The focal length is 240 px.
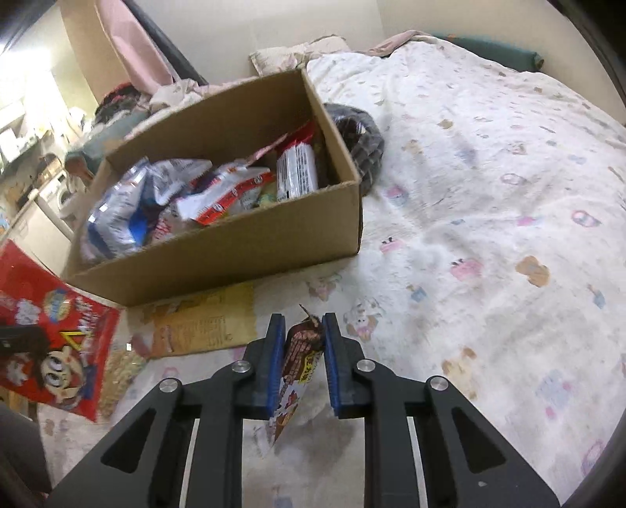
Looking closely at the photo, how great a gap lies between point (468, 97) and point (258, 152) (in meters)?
0.495

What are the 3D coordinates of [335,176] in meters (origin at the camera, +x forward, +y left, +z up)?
(0.177, -0.025, 0.065)

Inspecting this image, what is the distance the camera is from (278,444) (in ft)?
0.362

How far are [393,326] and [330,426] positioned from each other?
0.237ft

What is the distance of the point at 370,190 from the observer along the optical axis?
0.813 ft

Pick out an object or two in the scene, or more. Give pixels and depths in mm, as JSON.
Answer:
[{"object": "small patterned packet", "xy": [117, 375], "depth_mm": 163}, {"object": "cardboard box", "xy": [235, 258], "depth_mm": 168}, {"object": "yellow packet", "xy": [204, 321], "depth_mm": 178}, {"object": "small brown snack packet", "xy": [299, 360], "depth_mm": 98}, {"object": "white-and-red pack", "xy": [223, 199], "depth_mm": 157}, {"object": "striped dark garment", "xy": [362, 141], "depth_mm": 219}]

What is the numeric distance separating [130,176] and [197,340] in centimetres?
16.9

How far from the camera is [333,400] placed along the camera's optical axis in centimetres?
6.5

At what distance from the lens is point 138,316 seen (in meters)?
0.212

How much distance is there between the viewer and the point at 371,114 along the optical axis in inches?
13.22

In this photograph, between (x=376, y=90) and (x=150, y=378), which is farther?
(x=376, y=90)

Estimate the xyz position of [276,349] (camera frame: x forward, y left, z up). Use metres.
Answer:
(0.086, 0.010, -0.034)

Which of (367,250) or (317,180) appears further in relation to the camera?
(367,250)

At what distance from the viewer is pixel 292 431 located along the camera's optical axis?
0.375ft

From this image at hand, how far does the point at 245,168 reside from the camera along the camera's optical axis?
0.600 ft

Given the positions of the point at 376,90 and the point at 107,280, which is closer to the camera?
the point at 107,280

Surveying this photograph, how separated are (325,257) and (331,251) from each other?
0.011m

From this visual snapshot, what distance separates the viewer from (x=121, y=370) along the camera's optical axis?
0.551ft
